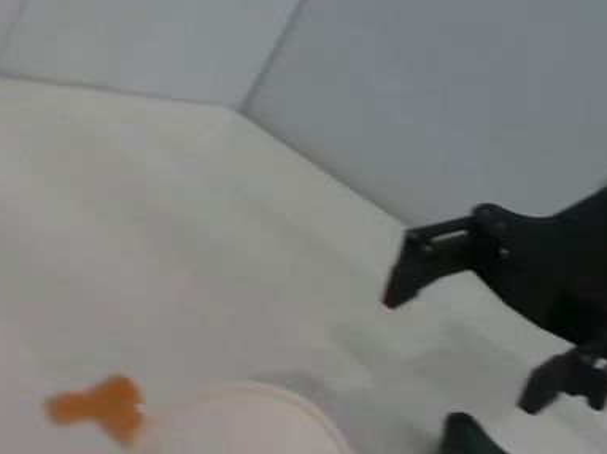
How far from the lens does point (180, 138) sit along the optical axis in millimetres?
778

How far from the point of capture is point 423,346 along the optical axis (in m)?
0.644

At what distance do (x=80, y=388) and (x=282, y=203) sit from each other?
0.409m

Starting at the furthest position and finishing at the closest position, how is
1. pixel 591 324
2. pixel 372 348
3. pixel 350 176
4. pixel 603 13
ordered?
pixel 350 176 > pixel 603 13 > pixel 372 348 > pixel 591 324

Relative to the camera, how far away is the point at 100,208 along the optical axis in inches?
21.71

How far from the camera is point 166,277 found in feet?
1.692

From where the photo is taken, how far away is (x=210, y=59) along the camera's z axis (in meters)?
0.874

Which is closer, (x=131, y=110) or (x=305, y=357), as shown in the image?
(x=305, y=357)

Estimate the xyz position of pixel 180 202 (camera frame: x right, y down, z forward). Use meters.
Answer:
(-0.082, -0.016, 0.638)

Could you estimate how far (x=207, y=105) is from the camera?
0.924m

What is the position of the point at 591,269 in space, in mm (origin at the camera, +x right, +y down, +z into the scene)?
(120, 17, 423)

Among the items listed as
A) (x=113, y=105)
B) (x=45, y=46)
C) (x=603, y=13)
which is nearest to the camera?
(x=45, y=46)

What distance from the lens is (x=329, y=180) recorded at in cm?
93.8

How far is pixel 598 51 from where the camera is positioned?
859 millimetres

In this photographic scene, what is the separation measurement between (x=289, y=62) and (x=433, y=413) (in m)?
0.506

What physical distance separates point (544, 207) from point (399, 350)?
0.334m

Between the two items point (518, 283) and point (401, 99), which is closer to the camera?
point (518, 283)

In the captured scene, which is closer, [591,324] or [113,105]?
[591,324]

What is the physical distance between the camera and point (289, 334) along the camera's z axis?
538 mm

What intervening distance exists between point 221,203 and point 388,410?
0.734 feet

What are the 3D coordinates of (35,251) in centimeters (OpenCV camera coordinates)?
(-12.9, 1.2, 45.8)

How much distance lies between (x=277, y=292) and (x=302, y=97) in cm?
42.1

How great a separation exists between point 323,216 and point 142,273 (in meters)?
0.317
